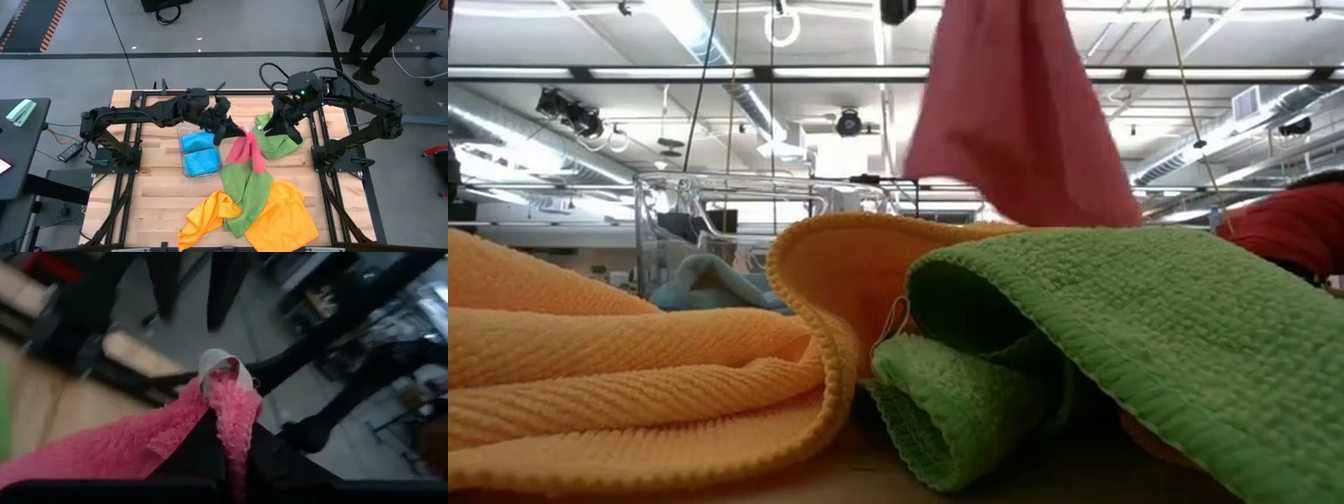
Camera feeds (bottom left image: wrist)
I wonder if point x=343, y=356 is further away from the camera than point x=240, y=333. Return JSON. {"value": true}
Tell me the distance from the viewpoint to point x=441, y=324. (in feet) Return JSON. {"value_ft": 15.4}
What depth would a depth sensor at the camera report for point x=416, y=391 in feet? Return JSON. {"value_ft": 17.8}
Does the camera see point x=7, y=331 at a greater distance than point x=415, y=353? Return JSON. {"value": false}
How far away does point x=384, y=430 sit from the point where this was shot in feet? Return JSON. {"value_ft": 18.1}
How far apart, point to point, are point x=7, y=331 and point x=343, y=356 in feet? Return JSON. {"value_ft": 19.1}
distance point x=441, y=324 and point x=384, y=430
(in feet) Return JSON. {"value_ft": 6.4}
